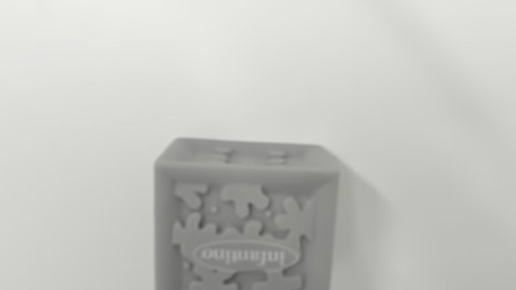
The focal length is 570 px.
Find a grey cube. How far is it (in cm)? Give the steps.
Position in the image: (246, 209)
Edge pixels: (156, 231), (332, 240)
Apparent size = sqrt((332 - 156)^2 + (240 - 231)^2) = 176 px
True size ≈ 5.3 cm
Distance = focal length * true size / apparent size = 570 * 5.3 / 176 = 17.2 cm
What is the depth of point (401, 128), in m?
0.213
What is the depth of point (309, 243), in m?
0.175
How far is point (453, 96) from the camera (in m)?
0.210
